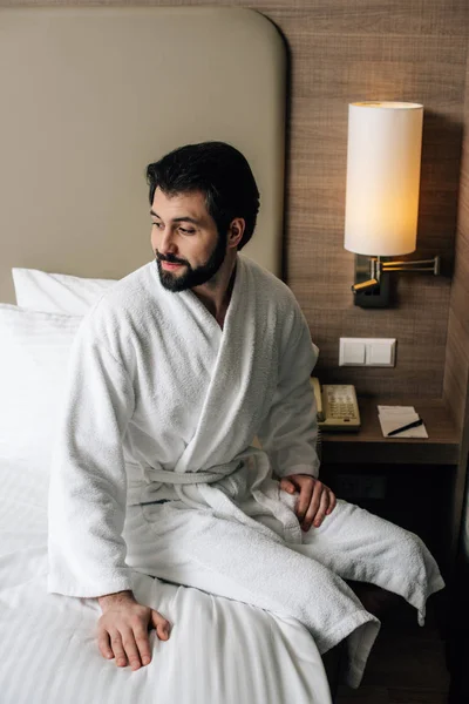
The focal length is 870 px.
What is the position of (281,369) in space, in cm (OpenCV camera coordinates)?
(11, 4, 201)

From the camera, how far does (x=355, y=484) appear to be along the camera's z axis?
267 centimetres

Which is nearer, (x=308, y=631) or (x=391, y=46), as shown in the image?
(x=308, y=631)

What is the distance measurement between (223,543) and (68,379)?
444mm

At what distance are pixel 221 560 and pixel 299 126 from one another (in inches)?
47.8

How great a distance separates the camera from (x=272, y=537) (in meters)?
1.79

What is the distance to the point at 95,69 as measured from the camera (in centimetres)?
230

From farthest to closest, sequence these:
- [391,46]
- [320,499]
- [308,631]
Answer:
[391,46], [320,499], [308,631]

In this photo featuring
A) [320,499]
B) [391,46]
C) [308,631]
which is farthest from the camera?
[391,46]

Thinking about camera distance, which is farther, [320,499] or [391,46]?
[391,46]

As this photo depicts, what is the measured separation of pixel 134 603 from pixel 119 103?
4.39ft

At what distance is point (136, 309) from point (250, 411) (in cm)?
33

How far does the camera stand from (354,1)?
88.6 inches

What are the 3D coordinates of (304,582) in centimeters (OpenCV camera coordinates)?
(13, 44, 165)

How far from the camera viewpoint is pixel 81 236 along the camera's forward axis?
8.03 ft

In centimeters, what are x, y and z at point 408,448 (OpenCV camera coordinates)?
(46, 25, 230)

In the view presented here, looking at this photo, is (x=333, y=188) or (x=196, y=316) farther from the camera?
(x=333, y=188)

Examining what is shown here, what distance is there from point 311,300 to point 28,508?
100 cm

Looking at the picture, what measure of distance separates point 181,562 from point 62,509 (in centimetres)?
26

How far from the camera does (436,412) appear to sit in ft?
8.15

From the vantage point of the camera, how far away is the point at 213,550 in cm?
172

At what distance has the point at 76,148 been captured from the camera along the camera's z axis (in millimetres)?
2369

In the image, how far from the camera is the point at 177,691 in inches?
55.3
